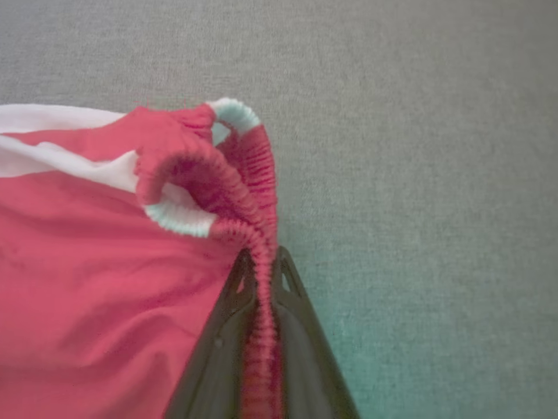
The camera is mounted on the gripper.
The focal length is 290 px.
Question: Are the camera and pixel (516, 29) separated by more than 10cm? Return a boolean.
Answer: true

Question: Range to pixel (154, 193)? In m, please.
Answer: 0.085m

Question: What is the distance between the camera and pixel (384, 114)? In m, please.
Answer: 0.172m

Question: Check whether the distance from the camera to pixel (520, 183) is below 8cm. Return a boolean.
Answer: false

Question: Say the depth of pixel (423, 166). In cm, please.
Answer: 16.1cm

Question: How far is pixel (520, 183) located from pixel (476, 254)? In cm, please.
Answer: 5.2cm

